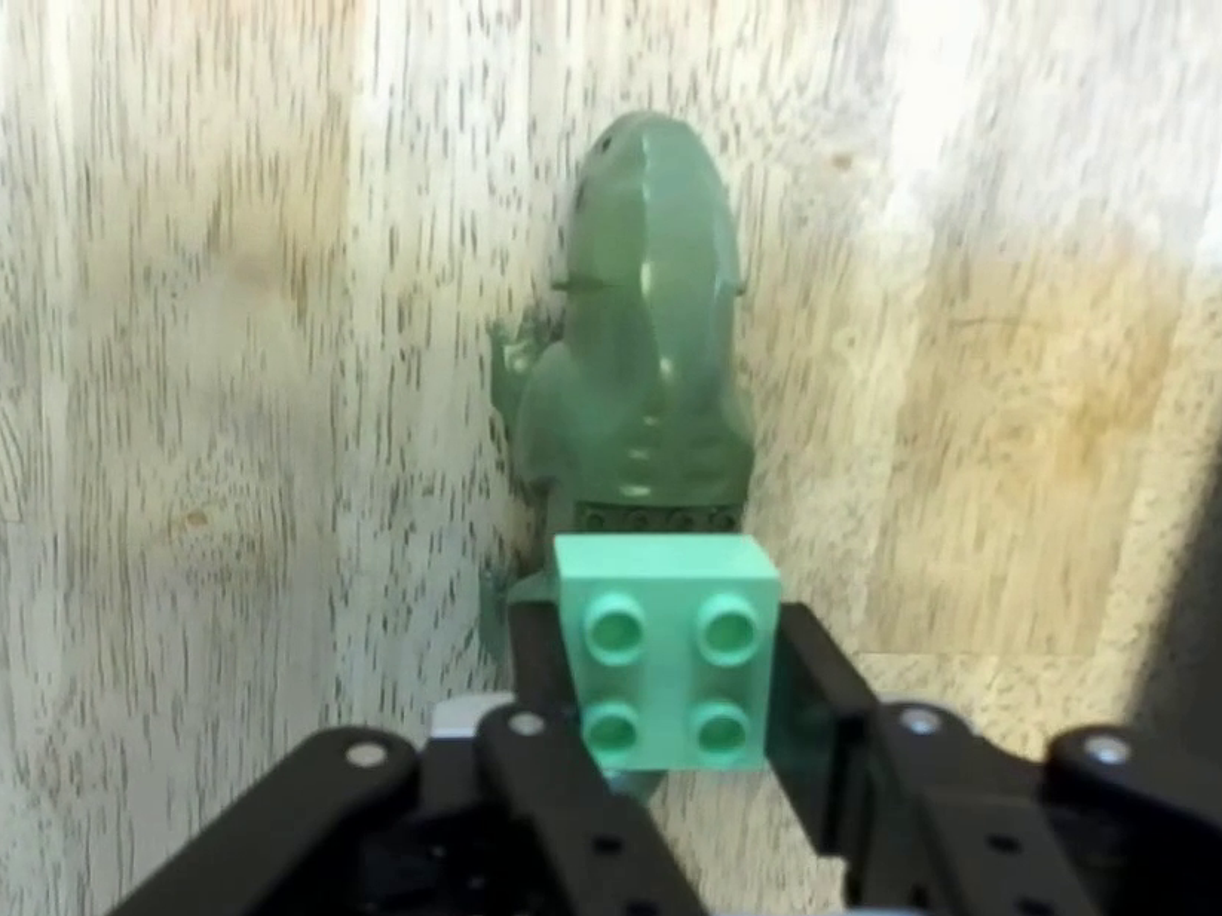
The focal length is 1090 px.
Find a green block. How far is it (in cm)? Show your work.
Pixel: (668, 596)
Opposite edges: (667, 535), (667, 769)
Apparent span = 769 - 535 = 234 px
Physical span ~ 3.6 cm
Distance from the camera = focal length * physical span / apparent span = 1090 * 3.6 / 234 = 16.8 cm
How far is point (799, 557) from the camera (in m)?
0.257
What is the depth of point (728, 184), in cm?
22.7
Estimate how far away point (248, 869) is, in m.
0.100
